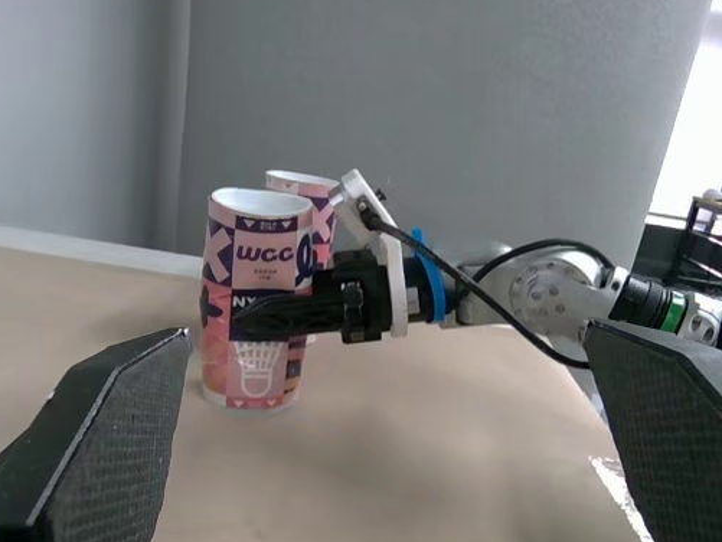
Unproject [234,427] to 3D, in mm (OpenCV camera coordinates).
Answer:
(-86, 107, 383)

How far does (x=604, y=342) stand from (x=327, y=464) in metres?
0.286

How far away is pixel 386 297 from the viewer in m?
0.392

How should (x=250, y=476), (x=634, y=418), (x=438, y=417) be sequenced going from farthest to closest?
(x=438, y=417) → (x=250, y=476) → (x=634, y=418)

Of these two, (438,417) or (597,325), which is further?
(438,417)

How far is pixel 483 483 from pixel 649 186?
31.65 inches

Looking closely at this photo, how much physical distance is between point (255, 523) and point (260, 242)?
0.566 ft

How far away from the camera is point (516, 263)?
40.1 cm

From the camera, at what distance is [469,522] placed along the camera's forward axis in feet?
1.051

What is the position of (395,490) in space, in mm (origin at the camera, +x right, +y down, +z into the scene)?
(21, 134, 340)

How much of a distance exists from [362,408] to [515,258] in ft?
0.522

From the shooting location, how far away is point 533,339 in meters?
0.389

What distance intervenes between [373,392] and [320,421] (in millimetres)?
66

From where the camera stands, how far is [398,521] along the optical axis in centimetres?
31.3

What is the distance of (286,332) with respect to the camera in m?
0.385

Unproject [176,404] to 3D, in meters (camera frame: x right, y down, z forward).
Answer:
(-0.032, 0.023, 0.099)

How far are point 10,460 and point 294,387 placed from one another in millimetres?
361

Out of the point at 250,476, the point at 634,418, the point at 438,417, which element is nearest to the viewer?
the point at 634,418

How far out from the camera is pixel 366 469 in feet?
1.172

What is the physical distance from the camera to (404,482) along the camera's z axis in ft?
1.145

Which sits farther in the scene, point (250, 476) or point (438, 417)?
point (438, 417)

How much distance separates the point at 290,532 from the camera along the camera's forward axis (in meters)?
0.293

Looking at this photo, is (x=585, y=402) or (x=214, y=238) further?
(x=585, y=402)
